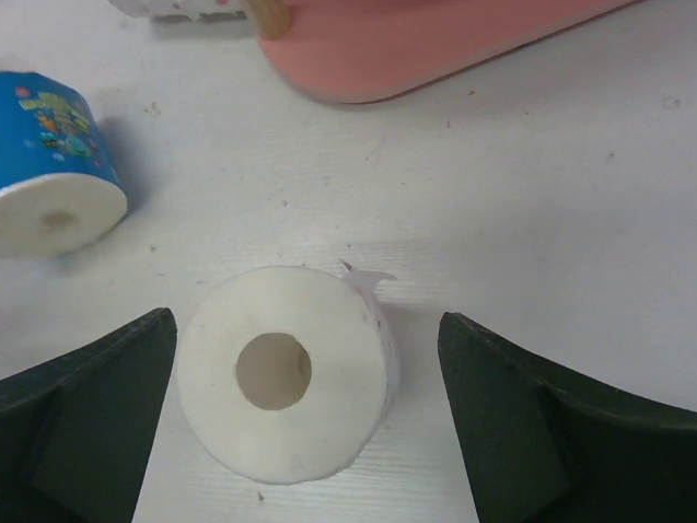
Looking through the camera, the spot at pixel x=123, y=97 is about 0.416 meters away.
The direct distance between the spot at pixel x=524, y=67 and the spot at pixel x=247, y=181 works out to 0.225 meters.
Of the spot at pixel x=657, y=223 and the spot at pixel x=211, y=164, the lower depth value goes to the spot at pixel x=657, y=223.
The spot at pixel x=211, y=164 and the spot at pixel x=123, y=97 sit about 0.117 meters from each other.
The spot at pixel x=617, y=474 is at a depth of 0.065 meters.
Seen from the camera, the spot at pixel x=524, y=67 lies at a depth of 0.355 meters.
